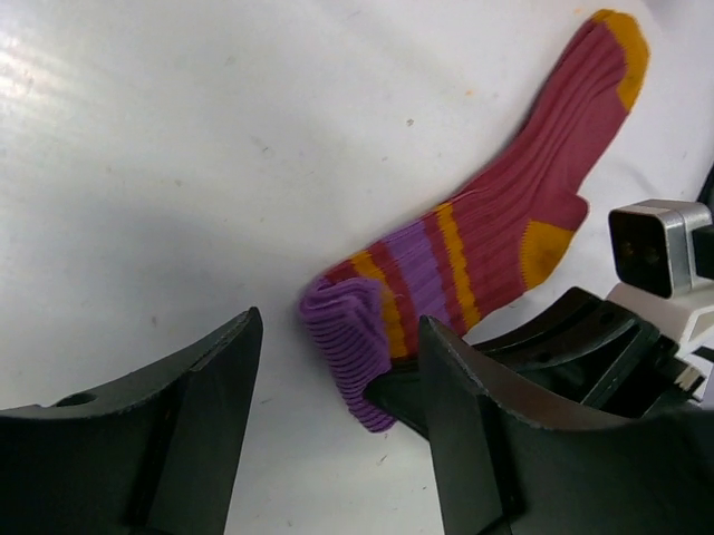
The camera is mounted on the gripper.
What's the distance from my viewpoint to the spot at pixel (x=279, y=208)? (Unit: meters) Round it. approx. 0.18m
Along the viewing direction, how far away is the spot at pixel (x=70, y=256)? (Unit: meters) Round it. approx. 0.14m
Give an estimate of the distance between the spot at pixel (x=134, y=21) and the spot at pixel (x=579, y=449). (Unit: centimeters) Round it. approx. 17cm
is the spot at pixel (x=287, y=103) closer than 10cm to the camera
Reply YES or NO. NO
